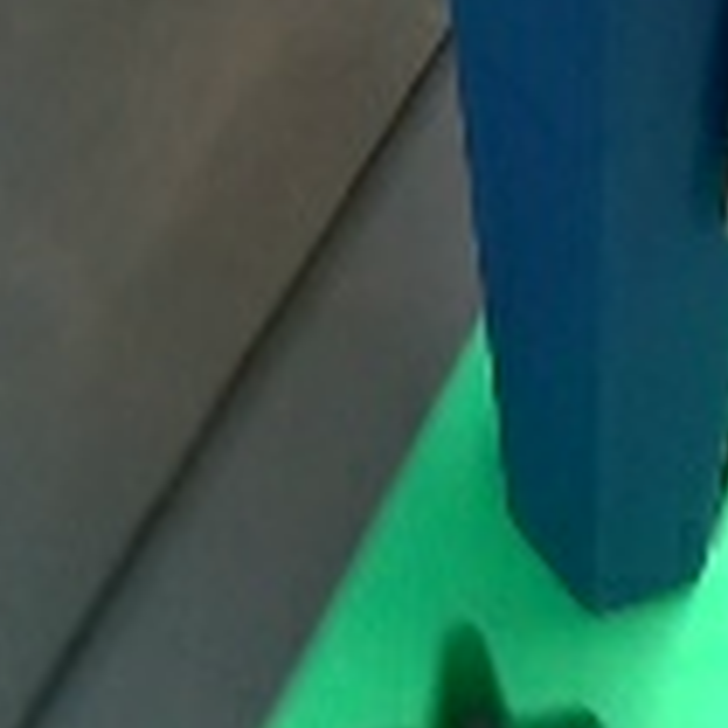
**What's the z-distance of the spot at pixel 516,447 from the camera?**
Approximately 215mm.

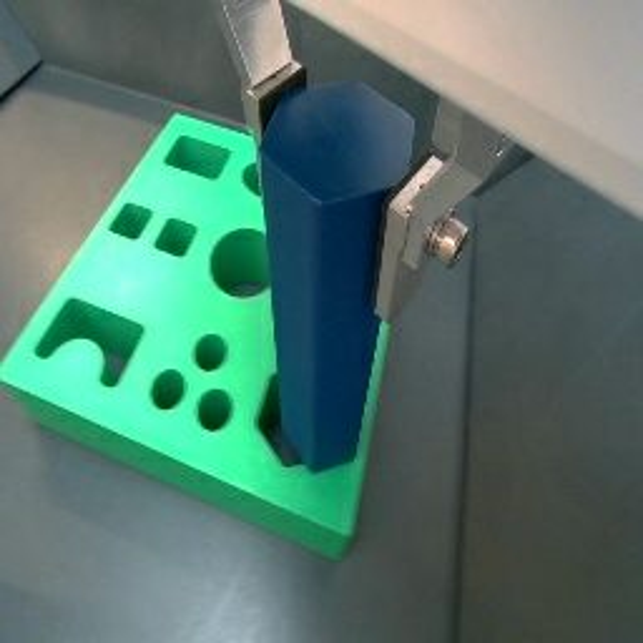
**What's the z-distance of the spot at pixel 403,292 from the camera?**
Approximately 132mm.

